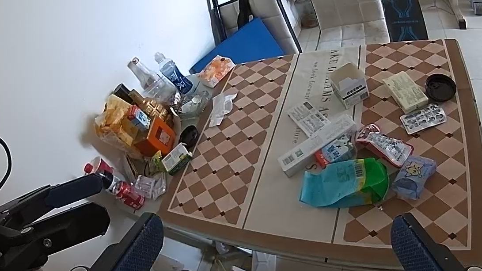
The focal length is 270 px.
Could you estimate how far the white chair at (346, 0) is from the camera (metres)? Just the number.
1.348
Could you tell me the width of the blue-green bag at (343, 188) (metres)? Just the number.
0.101
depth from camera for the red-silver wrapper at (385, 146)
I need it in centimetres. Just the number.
57.7
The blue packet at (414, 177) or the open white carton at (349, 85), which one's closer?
blue packet
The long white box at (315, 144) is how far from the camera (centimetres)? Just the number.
67.2
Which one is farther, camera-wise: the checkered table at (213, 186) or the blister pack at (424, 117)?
checkered table
